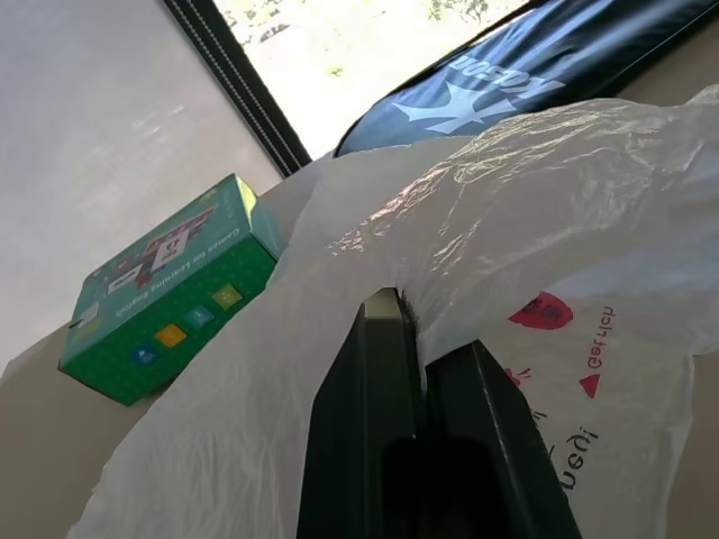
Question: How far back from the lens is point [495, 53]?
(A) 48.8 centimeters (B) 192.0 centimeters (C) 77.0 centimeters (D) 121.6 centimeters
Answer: (A) 48.8 centimeters

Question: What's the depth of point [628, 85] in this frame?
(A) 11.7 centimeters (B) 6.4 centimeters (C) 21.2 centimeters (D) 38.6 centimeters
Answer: (D) 38.6 centimeters

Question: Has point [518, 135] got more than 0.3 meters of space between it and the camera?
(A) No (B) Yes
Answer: (A) No

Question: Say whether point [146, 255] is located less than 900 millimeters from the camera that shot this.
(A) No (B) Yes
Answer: (B) Yes

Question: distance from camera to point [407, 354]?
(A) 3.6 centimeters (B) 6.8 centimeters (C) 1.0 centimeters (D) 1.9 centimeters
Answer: (B) 6.8 centimeters

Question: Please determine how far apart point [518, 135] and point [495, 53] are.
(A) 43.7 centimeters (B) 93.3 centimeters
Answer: (A) 43.7 centimeters

